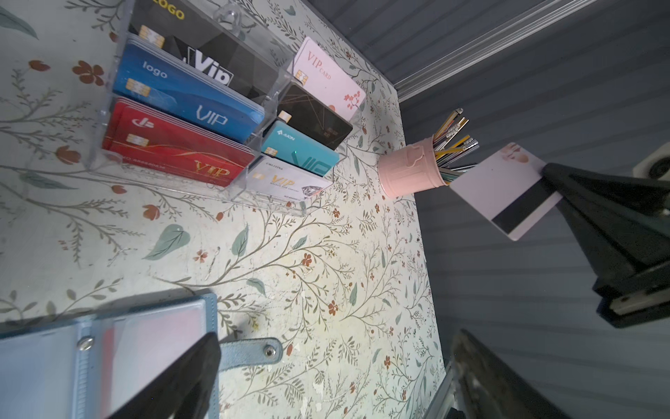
What sign is the white card @ (x=503, y=192)'s horizontal offset from centre if leftward counts as positive, positive or negative? Negative.
Does the left side of the frame lie nearer to the white card @ (x=503, y=192) than the right side does? No.
